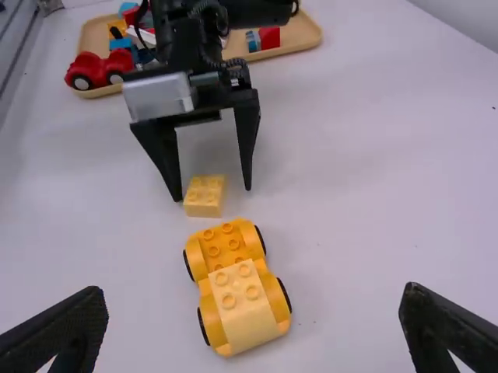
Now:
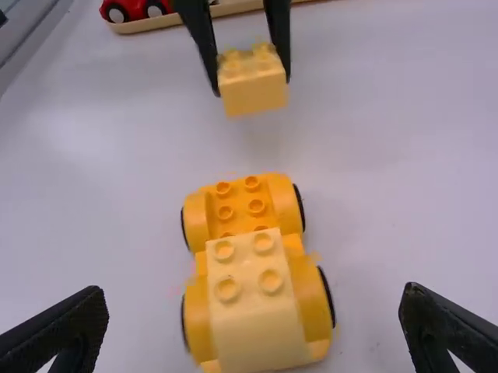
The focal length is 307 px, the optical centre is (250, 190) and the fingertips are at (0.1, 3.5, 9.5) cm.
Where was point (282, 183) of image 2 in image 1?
[247, 226]
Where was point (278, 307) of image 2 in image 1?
[259, 306]
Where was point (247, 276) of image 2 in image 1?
[238, 291]
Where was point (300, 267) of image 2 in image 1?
[267, 280]
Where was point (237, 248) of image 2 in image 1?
[229, 275]
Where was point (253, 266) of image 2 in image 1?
[240, 285]
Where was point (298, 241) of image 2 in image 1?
[263, 263]
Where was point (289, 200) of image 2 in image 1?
[254, 237]
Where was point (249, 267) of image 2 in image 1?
[238, 285]
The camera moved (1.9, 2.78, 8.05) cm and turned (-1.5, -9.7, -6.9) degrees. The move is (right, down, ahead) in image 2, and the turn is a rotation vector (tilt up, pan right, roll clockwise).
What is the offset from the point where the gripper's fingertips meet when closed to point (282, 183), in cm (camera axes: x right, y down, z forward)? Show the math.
Match in image 1: (247, 226)
Lens distortion: small
Without the rotation = (247, 226) rotated by (1.5, 9.7, 6.9) degrees = (295, 221)
Disparity in y = 221 - 183 = 38 px
Pixels from centre = 221 - 190 = 31 px
Depth = (focal length × move down - pixels from centre × move ahead) / disparity = (307 × 2.78 - 31 × 8.05) / 38 = (853.46 - 249.55) / 38 = 603.91 / 38 = 15.9 cm
Right of the camera = (x - centre x) × depth / focal length = (282 - 250) × 15.9 / 307 = 1.7 cm
Down from the camera = (y - centre y) × depth / focal length = (183 - 190) × 15.9 / 307 = -0.4 cm
From the fingertips = (right, down, depth) - fingertips = (1.7, -0.4, 15.9) - (0.1, 3.5, 9.5) = (1.6, -3.9, 6.4) cm
Would closing now pinch that exact spot? no
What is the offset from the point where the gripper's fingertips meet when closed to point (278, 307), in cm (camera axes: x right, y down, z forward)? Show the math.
Match in image 1: (259, 306)
Lens distortion: small, but there's too little parallax to triangulate reliably
Depth ≈ 10.8 cm
Right of the camera = (x - centre x) × depth / focal length = (278 - 250) × 10.8 / 307 = 1.0 cm
Down from the camera = (y - centre y) × depth / focal length = (307 - 190) × 10.8 / 307 = 4.1 cm
From the fingertips = (right, down, depth) - fingertips = (1.0, 4.1, 10.8) - (0.1, 3.5, 9.5) = (0.9, 0.6, 1.3) cm
Would closing now pinch that exact spot? maybe
